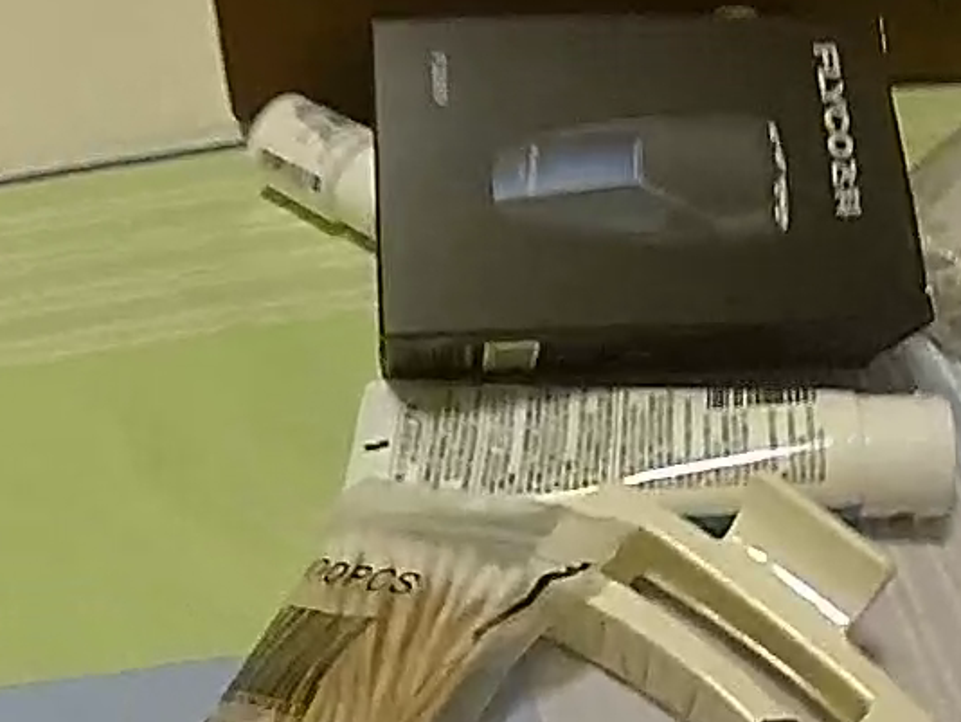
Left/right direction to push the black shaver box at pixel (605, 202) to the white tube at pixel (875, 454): right.
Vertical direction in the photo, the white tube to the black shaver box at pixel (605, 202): up.
